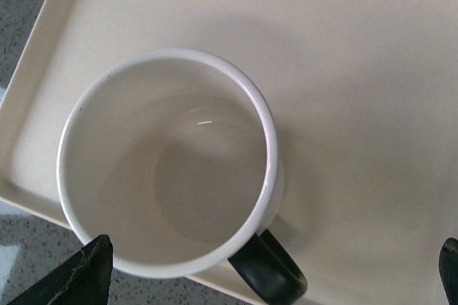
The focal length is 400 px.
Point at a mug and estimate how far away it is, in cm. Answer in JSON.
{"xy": [170, 165], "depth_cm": 24.9}
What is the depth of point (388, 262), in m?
0.217
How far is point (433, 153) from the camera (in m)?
0.224
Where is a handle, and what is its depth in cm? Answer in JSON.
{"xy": [262, 261], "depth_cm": 16.0}
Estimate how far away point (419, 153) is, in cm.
22.6
